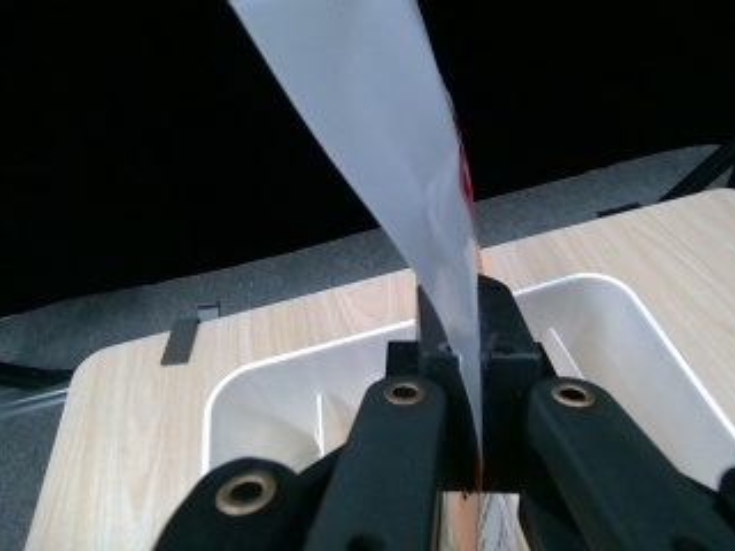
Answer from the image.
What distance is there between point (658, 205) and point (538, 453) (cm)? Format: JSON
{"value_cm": 44.3}
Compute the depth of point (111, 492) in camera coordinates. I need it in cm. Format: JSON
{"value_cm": 34.0}
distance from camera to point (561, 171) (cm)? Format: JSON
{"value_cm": 116.2}
